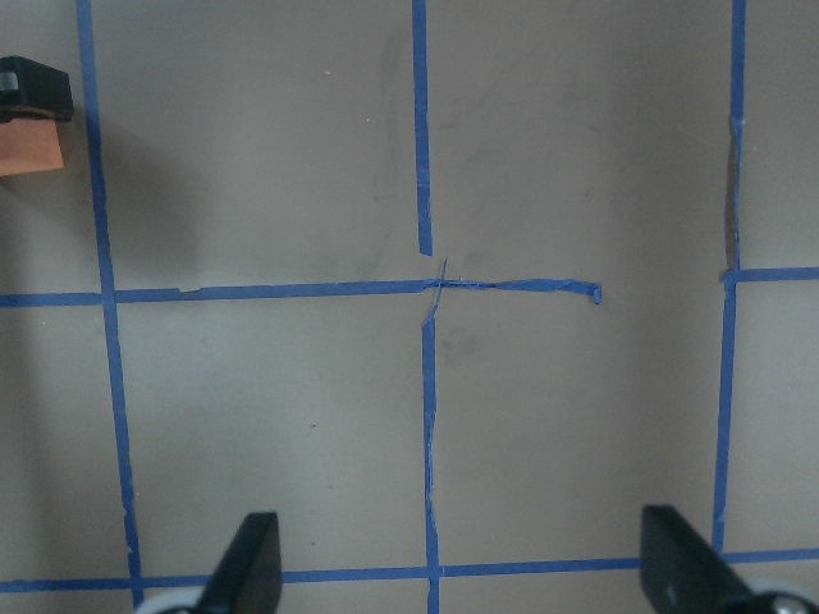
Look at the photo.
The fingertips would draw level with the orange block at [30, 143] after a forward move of 278 mm.
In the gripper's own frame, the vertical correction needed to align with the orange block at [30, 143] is 148 mm up.
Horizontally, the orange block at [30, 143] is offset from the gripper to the left.
